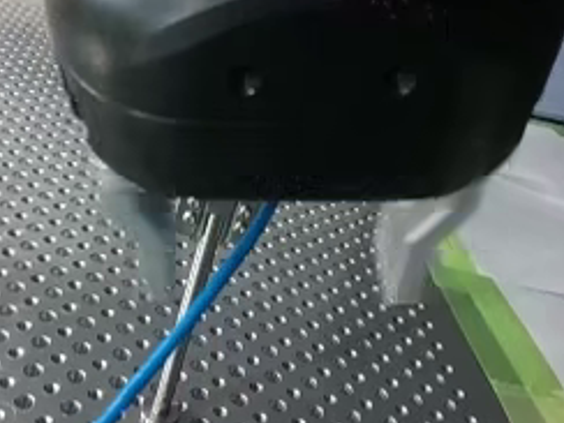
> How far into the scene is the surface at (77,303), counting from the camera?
approx. 36.7 centimetres
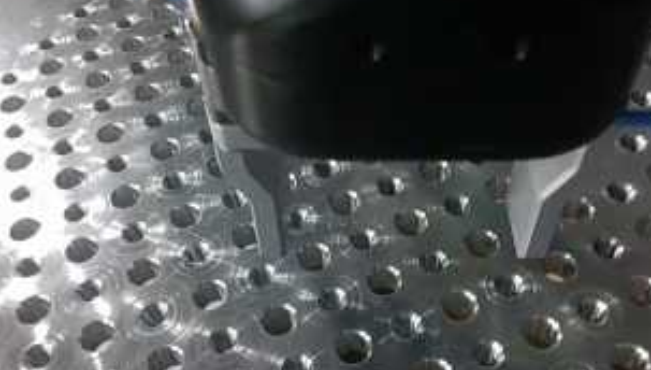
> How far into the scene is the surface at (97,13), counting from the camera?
approx. 25.6 centimetres
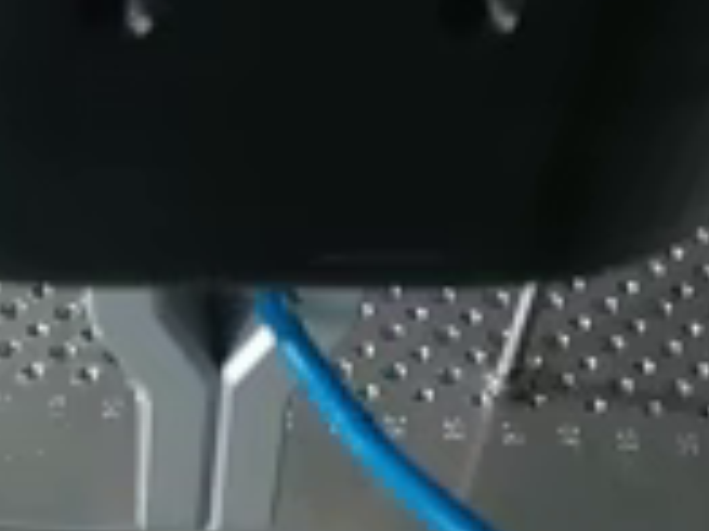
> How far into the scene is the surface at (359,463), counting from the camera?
approx. 56.8 centimetres
